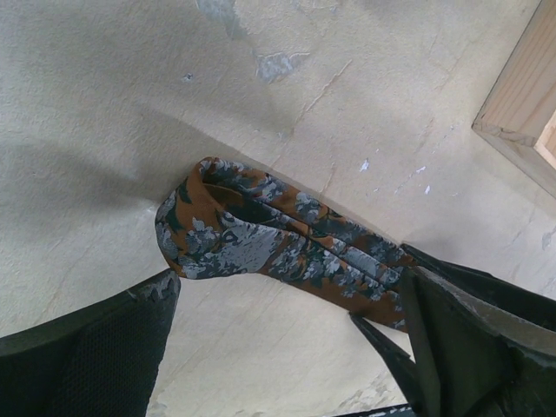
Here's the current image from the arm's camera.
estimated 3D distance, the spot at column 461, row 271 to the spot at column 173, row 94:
209 mm
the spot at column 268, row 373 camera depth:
276 mm
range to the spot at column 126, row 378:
112 mm
